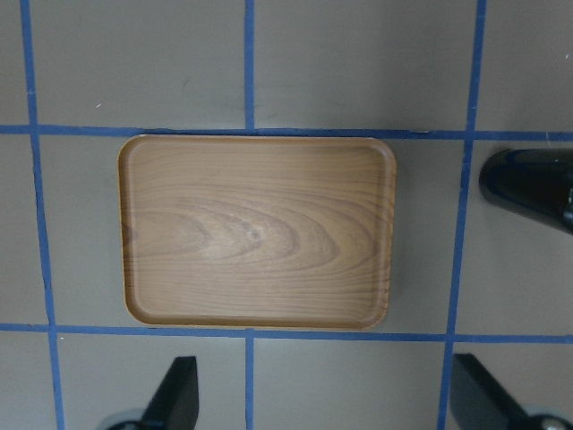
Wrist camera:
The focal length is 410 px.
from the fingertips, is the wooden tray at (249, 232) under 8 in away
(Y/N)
N
